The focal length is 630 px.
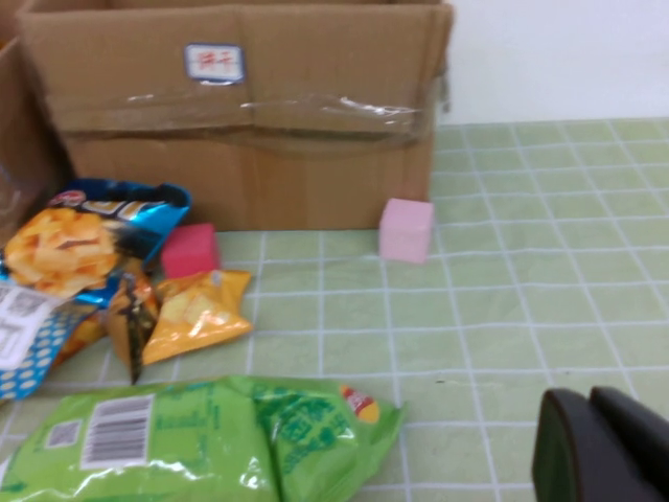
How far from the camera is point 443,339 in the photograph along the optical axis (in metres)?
0.456

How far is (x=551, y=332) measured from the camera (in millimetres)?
459

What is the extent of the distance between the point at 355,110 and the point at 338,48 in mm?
49

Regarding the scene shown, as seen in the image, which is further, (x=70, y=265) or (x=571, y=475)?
(x=70, y=265)

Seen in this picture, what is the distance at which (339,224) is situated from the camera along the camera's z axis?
0.552 metres

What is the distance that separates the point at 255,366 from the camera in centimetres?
44.1

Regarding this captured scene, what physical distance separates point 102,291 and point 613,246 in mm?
410

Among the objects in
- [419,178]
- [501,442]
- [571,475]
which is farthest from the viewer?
[419,178]

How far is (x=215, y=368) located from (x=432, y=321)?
6.33 inches

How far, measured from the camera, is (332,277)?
1.676 feet

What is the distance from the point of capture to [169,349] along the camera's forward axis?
0.430 m

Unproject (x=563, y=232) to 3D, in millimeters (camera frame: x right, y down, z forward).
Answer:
(199, -28, 549)

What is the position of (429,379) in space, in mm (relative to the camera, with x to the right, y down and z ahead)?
(65, 77, 428)

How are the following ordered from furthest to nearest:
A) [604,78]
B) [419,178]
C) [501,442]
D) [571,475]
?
[604,78] > [419,178] > [501,442] > [571,475]

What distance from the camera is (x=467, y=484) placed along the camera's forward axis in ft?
1.208

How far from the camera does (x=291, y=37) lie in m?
0.425

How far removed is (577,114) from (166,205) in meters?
0.475

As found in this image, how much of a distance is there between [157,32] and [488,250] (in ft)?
0.999

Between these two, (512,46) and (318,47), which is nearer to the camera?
(318,47)

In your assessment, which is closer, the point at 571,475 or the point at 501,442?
the point at 571,475

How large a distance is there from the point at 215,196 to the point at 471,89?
319 mm

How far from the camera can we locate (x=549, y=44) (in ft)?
2.135

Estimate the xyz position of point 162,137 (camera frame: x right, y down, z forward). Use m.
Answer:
(-0.129, -0.097, 0.485)
